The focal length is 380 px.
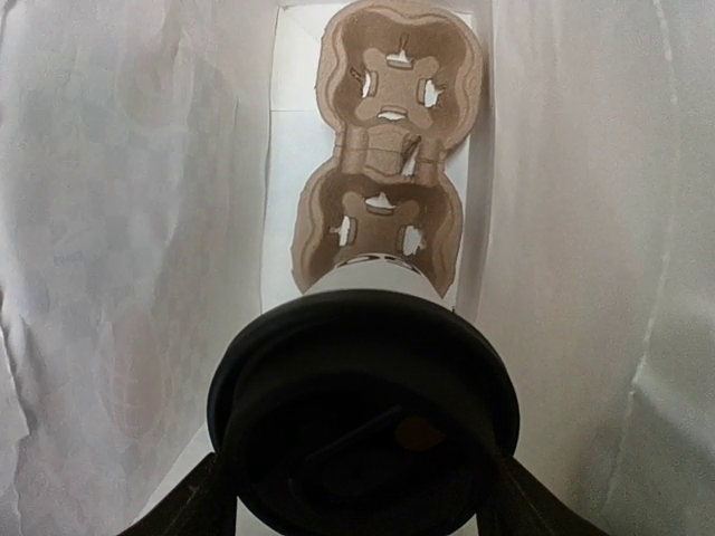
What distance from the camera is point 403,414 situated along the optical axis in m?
0.077

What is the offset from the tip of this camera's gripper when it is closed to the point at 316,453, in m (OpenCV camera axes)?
(-0.010, -0.012, -0.011)

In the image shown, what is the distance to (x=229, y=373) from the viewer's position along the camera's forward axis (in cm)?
8.9

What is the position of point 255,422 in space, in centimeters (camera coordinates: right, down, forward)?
(-2.0, 3.3, 7.7)

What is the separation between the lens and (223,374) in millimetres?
90

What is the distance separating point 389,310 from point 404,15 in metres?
0.201

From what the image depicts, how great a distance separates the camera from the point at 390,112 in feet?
0.718

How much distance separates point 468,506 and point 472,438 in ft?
0.051

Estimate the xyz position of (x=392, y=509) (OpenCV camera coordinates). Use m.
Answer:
(0.011, 0.060, 0.082)

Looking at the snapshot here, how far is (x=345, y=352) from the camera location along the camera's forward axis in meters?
0.078

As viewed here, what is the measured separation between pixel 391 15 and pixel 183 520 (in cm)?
25.3

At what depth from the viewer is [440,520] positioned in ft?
0.256

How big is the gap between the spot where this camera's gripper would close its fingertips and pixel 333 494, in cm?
1.0

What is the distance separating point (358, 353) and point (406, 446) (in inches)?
1.05

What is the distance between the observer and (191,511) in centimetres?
6.1

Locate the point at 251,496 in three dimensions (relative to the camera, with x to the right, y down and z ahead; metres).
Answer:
(-0.021, 0.051, 0.073)

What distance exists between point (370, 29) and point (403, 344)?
0.203m

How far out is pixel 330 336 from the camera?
0.083 metres

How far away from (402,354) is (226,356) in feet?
0.143

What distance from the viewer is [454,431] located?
72 millimetres
